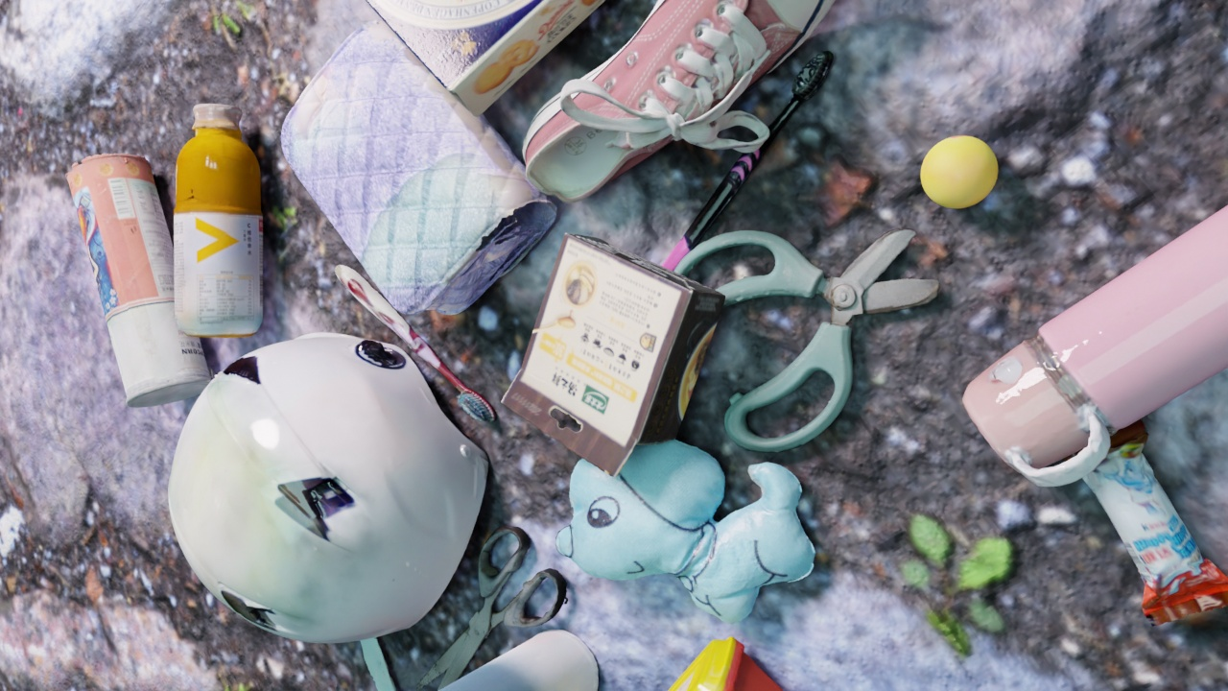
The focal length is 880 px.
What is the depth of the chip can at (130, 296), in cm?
77.4
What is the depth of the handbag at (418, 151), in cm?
63.6
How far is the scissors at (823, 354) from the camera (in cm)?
54.8
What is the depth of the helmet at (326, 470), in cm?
65.4
